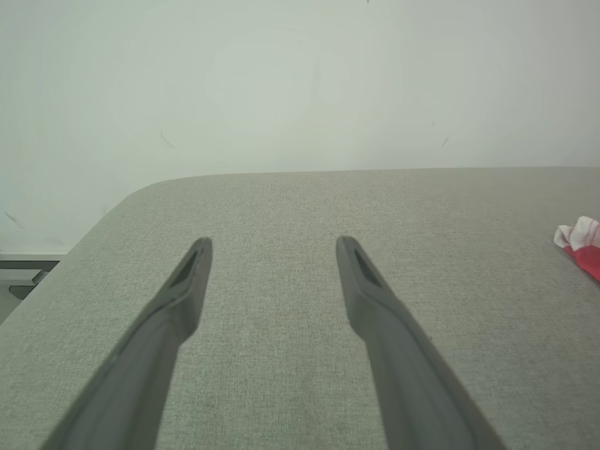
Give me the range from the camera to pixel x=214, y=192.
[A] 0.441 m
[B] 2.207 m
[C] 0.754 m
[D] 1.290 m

A

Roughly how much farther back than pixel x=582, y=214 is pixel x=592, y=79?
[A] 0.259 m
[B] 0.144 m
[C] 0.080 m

A

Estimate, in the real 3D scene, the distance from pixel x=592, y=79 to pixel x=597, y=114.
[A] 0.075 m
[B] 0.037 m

A

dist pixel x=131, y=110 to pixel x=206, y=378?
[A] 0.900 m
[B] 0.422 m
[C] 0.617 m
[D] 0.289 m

C

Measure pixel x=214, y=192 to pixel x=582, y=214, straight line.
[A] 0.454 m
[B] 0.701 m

A

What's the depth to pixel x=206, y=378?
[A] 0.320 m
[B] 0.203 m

B

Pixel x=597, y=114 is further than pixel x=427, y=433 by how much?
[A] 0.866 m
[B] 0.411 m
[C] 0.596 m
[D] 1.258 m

C

